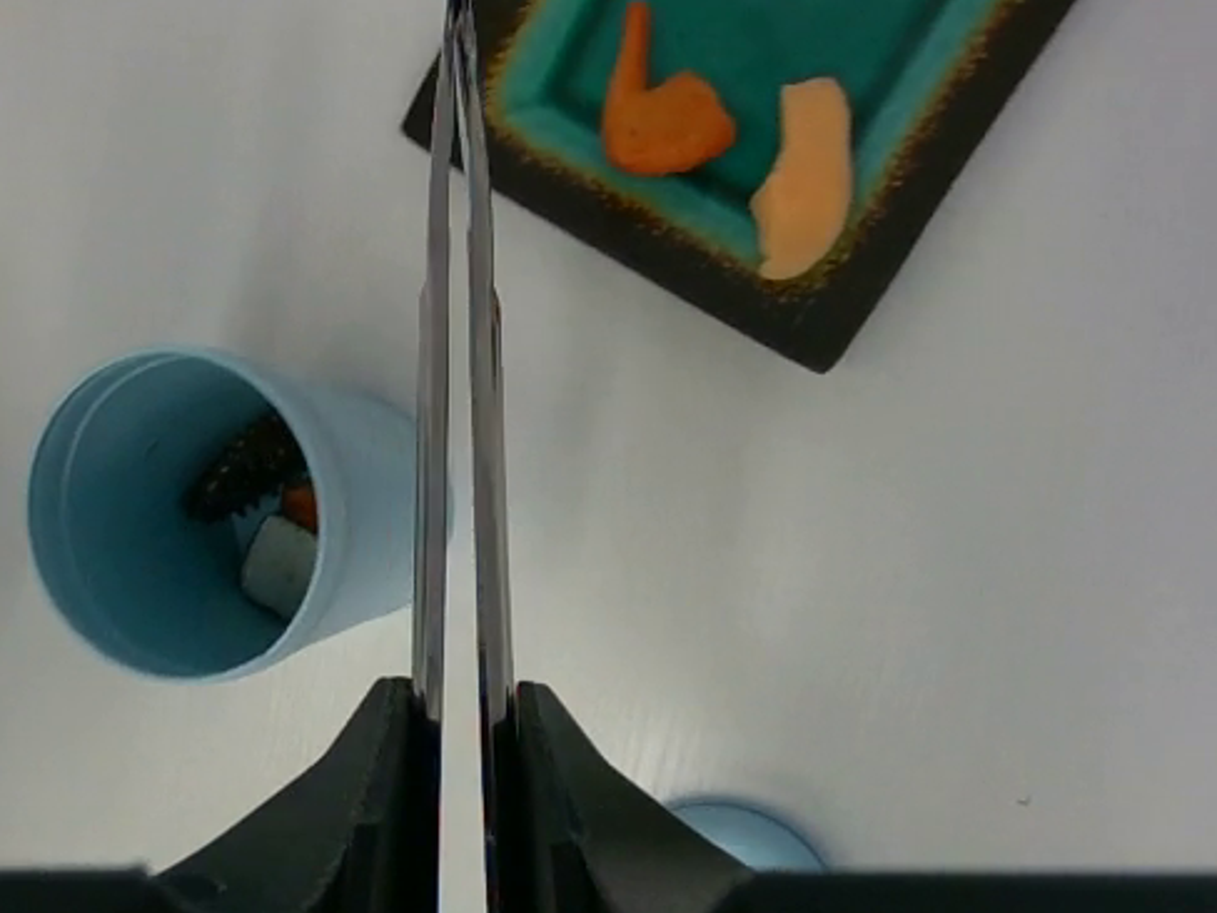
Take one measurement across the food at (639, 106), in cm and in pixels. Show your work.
Actual size ≈ 4.0 cm
Opposite edges: (601, 137), (682, 73)
Apparent size = √((682 - 601)² + (137 - 73)²) = 103 px
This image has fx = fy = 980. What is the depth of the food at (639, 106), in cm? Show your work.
Distance from the camera = focal length × actual size / apparent size = 980 × 4.0 / 103 = 38.1 cm
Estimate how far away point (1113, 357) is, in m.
0.38
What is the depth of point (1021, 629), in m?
0.39
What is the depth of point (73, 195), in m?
0.46
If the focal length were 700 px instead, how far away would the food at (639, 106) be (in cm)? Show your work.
Distance from the camera = focal length × actual size / apparent size = 700 × 4.0 / 103 = 27.2 cm
